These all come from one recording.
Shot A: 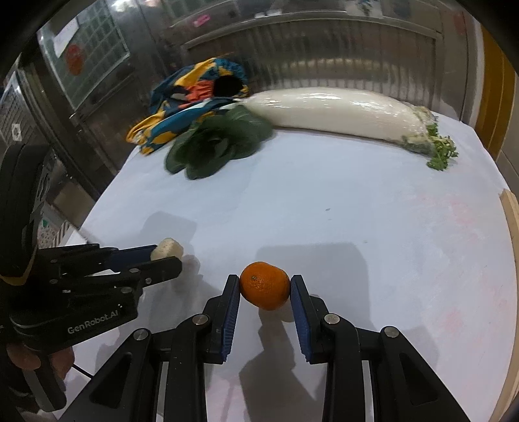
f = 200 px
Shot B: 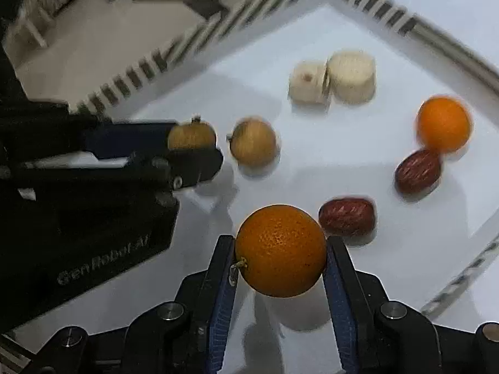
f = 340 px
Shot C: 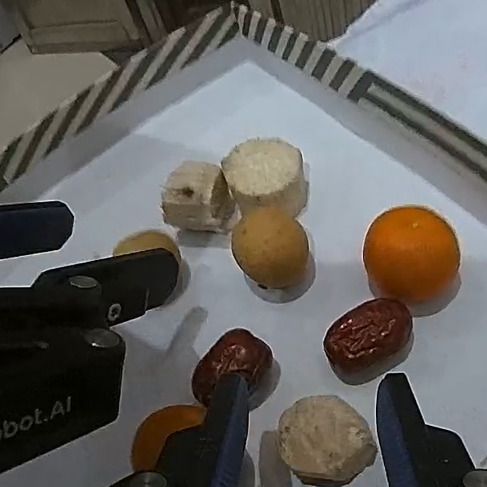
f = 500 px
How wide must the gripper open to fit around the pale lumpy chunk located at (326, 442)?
Probably around 2.5 cm.
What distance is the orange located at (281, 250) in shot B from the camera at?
Close to 10.2 cm.
